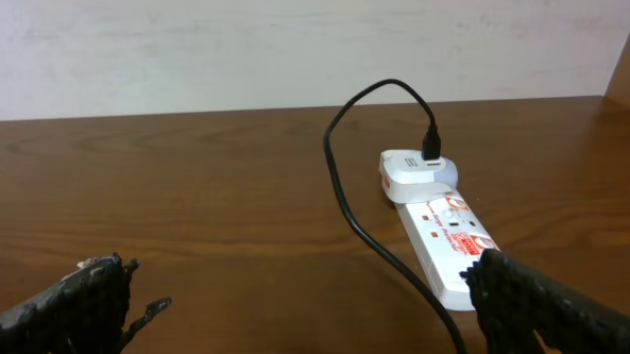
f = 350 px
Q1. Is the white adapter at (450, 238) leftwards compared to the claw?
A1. No.

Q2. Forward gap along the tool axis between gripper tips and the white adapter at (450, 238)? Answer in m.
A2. 0.170

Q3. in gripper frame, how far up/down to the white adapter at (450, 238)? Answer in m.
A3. 0.112 down

